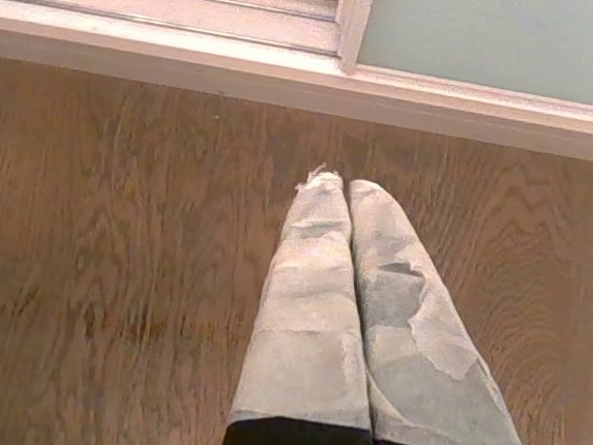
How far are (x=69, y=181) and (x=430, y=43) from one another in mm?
408

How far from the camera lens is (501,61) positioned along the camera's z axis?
2.149 ft

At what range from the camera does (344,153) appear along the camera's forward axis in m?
0.77

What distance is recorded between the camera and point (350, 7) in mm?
620

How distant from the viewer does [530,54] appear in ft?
2.09

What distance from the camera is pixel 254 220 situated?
2.417 feet

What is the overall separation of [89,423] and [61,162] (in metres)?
0.28

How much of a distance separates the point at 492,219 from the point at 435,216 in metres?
0.07

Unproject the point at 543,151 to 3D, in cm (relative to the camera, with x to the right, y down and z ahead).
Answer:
(29.0, -8.3, 78.8)

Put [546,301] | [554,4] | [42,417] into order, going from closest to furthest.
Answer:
[554,4] < [42,417] < [546,301]

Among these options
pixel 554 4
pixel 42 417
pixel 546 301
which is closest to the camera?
pixel 554 4

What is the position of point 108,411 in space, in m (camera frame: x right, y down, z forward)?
(-0.189, 0.189, 0.661)

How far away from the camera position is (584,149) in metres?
0.77

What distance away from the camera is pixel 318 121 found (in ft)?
2.56

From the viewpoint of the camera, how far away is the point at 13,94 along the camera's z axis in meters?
0.76

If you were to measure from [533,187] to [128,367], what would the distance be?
495 millimetres

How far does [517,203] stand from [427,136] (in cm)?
12.9

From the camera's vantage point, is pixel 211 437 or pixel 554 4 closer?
pixel 554 4

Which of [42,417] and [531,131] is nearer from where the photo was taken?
[42,417]

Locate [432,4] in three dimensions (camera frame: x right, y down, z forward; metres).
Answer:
(0.119, -0.192, 0.591)

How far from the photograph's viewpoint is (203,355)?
68.7cm

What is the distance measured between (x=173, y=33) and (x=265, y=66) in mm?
105
